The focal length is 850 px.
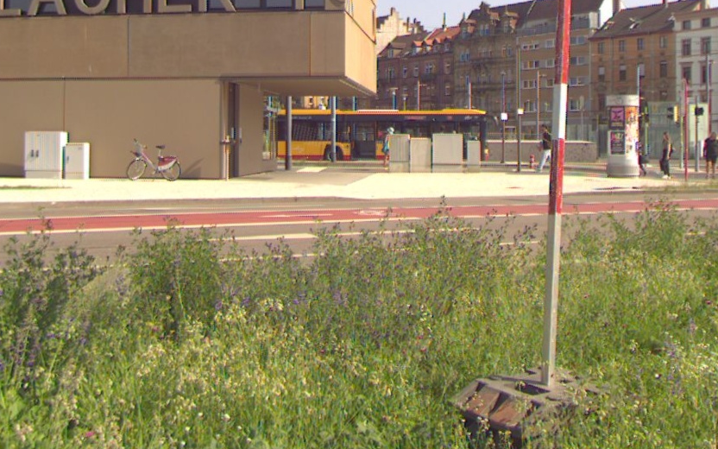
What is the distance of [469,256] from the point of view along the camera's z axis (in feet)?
22.6

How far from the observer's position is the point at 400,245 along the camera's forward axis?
20.9ft

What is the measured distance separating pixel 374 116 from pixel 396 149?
17.6 m

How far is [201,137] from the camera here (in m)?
24.1

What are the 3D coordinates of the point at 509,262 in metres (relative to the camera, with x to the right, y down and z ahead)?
(1.17, 0.27, 6.83)

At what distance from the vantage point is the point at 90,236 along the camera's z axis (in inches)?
424

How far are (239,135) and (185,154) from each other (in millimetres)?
2658

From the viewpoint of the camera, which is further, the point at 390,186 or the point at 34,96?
the point at 34,96

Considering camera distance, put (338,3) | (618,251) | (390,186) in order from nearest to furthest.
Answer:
(618,251), (390,186), (338,3)

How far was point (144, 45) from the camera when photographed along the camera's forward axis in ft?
79.0

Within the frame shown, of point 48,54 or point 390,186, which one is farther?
point 48,54

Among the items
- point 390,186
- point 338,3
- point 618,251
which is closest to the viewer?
point 618,251

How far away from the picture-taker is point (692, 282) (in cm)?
696

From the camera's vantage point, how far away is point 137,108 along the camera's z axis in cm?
2426

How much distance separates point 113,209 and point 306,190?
21.8ft

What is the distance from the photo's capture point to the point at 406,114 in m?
47.1

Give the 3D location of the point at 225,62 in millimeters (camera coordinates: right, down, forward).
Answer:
(-3846, -4458, 23864)

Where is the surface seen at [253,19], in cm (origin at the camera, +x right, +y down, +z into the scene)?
(-303, -560, 2363)

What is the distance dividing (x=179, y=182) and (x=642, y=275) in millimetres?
14696

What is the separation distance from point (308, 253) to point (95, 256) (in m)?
3.77

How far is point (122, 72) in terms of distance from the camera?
24.2 m

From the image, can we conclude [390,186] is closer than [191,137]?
Yes

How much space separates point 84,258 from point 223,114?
51.6ft
